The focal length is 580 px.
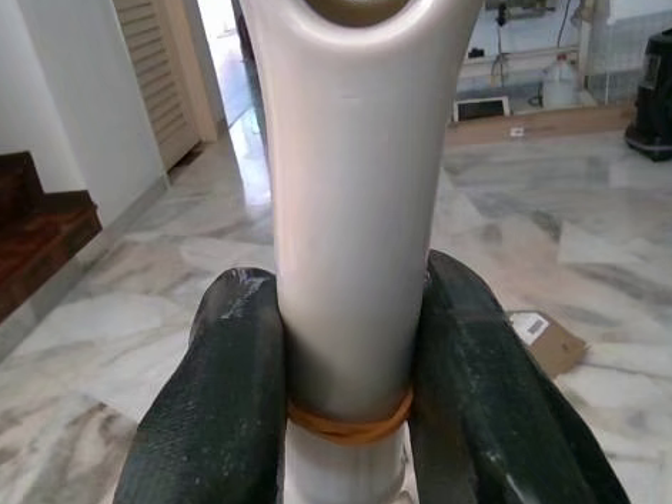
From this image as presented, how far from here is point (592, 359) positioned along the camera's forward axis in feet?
3.956

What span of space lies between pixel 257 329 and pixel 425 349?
0.073ft

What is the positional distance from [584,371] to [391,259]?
1.223 metres

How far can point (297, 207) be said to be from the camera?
0.073 meters

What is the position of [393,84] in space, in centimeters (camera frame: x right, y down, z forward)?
(0.6, -1.8, 6.2)

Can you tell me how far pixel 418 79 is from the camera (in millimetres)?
63

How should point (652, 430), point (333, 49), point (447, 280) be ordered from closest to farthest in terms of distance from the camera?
point (333, 49) → point (447, 280) → point (652, 430)

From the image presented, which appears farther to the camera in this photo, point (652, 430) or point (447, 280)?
point (652, 430)

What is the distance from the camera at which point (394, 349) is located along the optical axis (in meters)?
0.081

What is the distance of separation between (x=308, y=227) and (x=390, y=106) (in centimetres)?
1.8

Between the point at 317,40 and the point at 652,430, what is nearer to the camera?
the point at 317,40

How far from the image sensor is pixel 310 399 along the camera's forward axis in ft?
0.277

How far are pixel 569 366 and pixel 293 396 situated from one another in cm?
122.5

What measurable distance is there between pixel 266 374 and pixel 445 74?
4.1cm

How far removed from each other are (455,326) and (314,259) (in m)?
0.020

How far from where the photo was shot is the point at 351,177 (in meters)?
0.068

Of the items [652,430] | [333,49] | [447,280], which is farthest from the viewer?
[652,430]

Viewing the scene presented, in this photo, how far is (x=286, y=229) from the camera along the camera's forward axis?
78 millimetres

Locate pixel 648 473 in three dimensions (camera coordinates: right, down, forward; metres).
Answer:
(0.493, 0.350, 0.942)

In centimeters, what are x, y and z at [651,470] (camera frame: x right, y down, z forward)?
(49.9, 34.7, 94.7)

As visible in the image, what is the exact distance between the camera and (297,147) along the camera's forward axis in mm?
70

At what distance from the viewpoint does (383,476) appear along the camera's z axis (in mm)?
96
